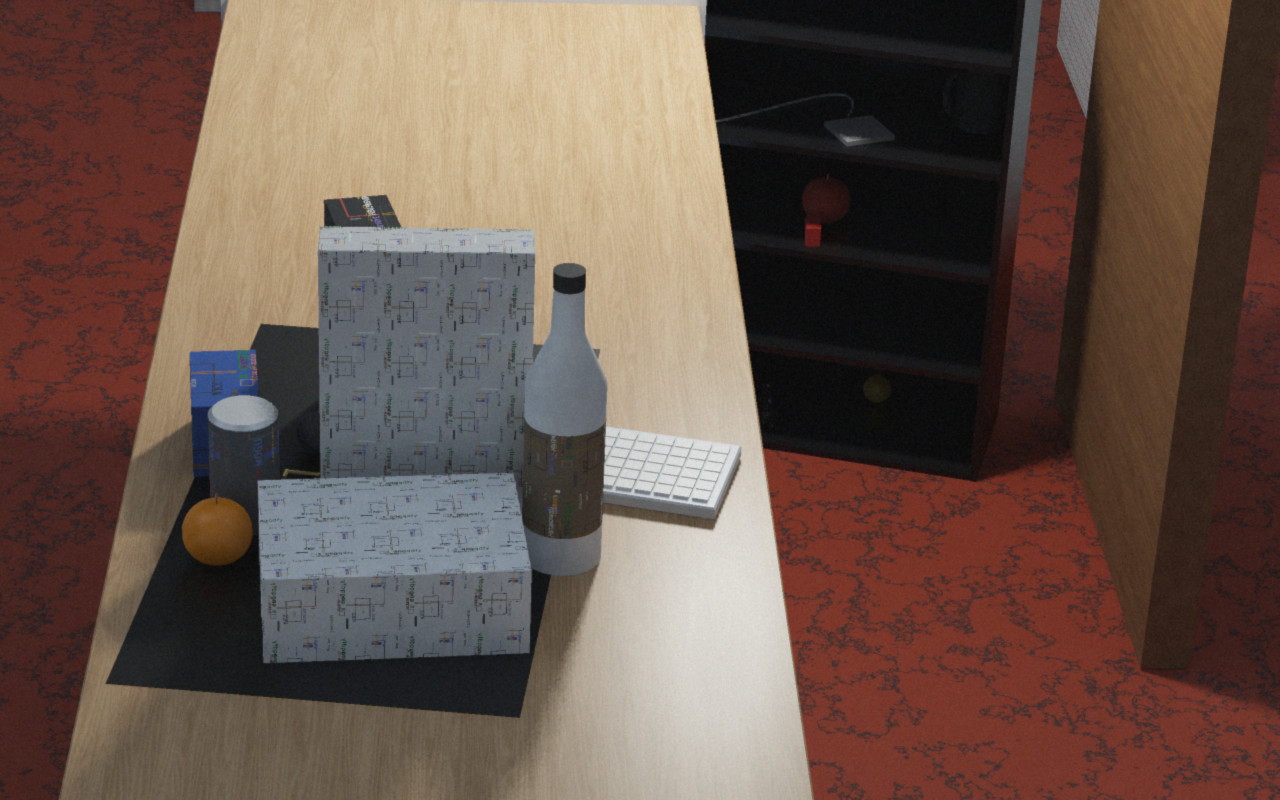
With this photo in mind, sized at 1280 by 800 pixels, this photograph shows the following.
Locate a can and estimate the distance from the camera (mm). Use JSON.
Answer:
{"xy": [243, 450], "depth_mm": 2934}

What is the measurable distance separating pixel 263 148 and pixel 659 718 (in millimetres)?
1272

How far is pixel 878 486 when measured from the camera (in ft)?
15.23

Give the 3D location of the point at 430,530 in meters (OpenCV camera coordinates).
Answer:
(-0.189, 0.118, 2.837)

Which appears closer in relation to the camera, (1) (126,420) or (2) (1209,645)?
(2) (1209,645)

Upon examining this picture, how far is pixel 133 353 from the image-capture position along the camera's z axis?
492.1cm

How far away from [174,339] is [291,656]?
640 millimetres

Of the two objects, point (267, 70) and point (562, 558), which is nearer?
point (562, 558)

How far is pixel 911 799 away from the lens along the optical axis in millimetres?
3954

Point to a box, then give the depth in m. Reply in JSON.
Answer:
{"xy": [393, 567], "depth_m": 2.779}

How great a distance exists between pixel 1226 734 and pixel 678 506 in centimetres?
133.2

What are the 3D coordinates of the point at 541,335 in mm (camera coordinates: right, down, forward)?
(-106, -69, 3374)

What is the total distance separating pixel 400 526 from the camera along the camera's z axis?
2.84m

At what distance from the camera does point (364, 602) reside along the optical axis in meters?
2.78

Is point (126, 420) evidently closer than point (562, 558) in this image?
No

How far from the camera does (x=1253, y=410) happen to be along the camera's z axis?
4.89 metres

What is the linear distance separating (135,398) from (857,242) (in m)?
1.13

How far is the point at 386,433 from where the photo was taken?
9.664 ft

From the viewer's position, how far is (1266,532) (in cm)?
456.8
